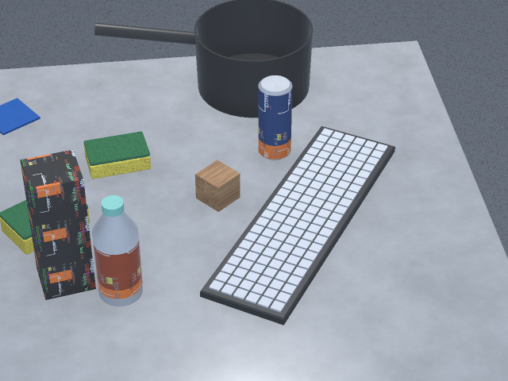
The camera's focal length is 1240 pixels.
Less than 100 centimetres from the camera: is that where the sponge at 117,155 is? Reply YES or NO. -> NO
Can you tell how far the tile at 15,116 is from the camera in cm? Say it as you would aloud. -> Two hundred eight centimetres
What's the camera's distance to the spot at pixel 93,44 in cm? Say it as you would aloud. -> Three hundred sixty-seven centimetres
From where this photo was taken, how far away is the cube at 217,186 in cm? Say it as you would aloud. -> One hundred eighty-seven centimetres
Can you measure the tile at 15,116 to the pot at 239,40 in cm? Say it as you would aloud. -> Forty-two centimetres
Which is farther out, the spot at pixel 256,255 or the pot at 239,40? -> The pot at 239,40
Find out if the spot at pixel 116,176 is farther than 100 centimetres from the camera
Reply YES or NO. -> YES
